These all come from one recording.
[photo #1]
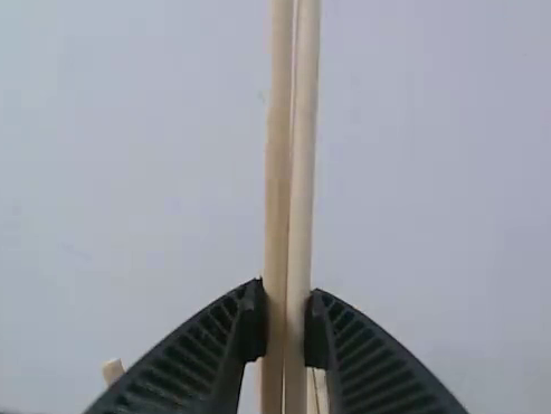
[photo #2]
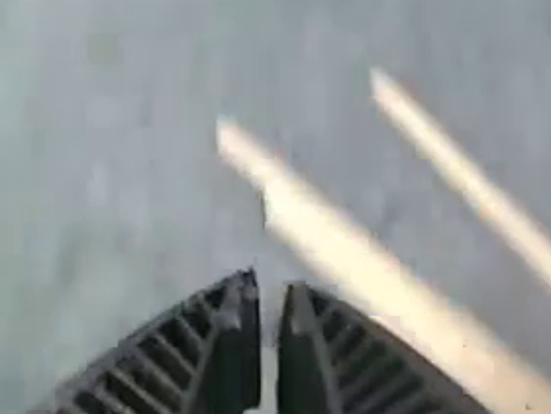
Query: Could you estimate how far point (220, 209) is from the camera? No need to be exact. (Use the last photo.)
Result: About 23 centimeters.
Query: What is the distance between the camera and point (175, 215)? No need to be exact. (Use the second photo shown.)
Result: About 23 centimeters.
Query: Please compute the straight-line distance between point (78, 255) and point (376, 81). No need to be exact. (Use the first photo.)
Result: About 31 centimeters.
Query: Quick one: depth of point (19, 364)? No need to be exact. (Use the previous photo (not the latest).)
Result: About 55 centimeters.
